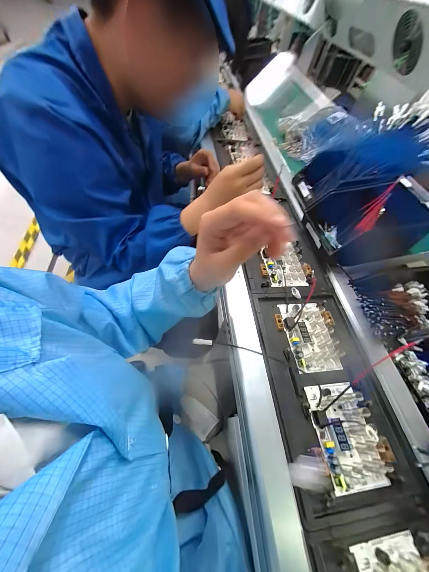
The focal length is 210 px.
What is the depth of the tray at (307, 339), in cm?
41.2
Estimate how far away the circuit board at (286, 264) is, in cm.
50.5
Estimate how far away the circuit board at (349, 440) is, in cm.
32.7
